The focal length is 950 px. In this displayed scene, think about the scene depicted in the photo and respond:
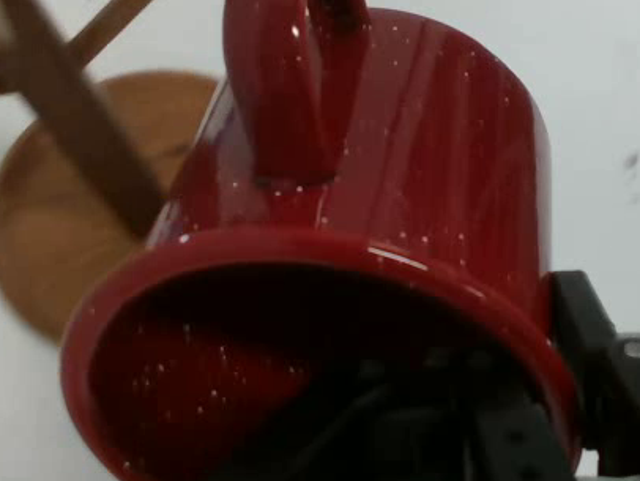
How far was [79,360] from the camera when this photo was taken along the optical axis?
162mm

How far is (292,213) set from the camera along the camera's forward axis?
0.143 metres

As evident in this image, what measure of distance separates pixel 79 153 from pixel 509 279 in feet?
0.728

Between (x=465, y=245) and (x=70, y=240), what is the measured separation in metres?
0.328

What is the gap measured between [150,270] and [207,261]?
0.010 metres

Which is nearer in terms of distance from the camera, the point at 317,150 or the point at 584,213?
the point at 317,150

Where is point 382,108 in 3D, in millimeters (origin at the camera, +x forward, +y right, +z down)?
(170, 11, -24)

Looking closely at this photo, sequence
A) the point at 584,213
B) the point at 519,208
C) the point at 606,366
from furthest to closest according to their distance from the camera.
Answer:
the point at 584,213 > the point at 519,208 > the point at 606,366

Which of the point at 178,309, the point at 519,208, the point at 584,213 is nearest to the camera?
the point at 519,208

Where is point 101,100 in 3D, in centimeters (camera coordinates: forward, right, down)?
(32.7, -7.3, -4.7)

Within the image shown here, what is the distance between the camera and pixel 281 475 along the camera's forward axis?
0.406 ft

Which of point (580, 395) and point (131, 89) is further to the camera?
point (131, 89)

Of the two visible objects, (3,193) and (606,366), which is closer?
(606,366)

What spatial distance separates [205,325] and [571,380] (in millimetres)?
86

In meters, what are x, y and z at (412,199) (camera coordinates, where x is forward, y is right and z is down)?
(0.151, 0.015, -0.007)

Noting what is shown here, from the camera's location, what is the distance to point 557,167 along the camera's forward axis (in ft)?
1.481

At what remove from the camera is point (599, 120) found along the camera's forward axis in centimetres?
45.9

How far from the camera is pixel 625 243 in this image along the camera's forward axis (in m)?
0.433

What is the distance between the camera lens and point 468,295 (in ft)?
0.467

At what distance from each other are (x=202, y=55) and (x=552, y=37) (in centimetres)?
18.1

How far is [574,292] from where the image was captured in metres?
0.173

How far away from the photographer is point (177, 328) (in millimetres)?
202

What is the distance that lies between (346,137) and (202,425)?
2.95 inches
